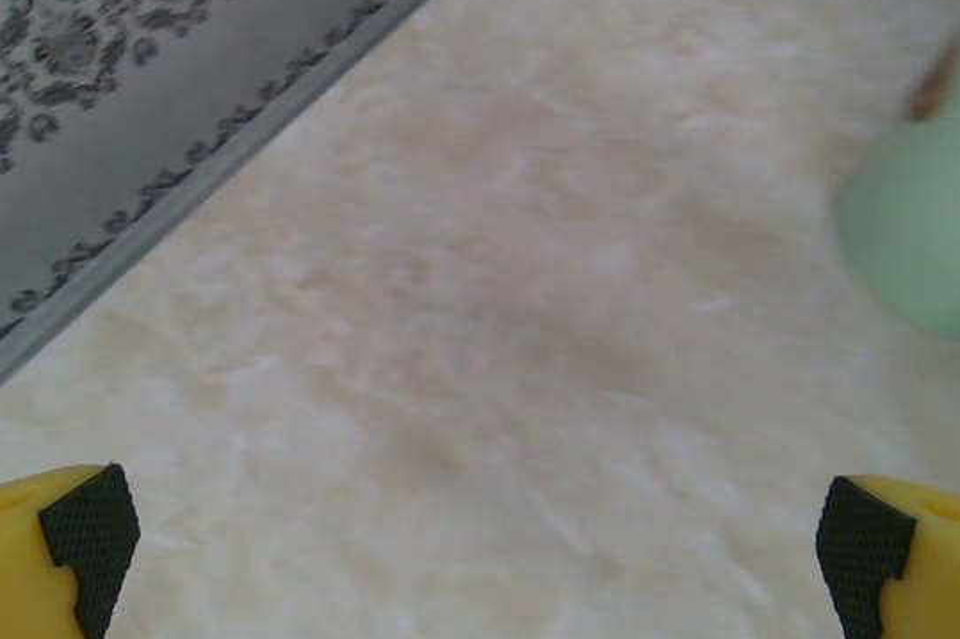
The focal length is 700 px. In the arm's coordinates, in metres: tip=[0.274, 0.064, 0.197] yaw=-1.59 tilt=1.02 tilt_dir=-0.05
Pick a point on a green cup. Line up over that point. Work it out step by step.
Green cup: at (943, 218)
Going straight down, the gripper lands at: (450, 620)
Error right in the image: about 0.186 m
Error up in the image: about 0.136 m
Image right, in the arm's axes = (cos(yaw), sin(yaw)) = (cos(-1.59), sin(-1.59)) = (-0.019, -1.000)
Image up, in the arm's axes = (-sin(yaw), cos(yaw)) = (1.000, -0.019)
Move = error right * image right + error up * image up = 0.186 * (-0.019, -1.000) + 0.136 * (1.000, -0.019) = (0.132, -0.189) m
New position = tip + move = (0.274, 0.064) + (0.132, -0.189) = (0.406, -0.125) m
Length of the move = sqrt(0.132^2 + (-0.189)^2) = 0.231 m
Lined up to begin with (within 0.02 m)? 0.231 >= 0.02, so no
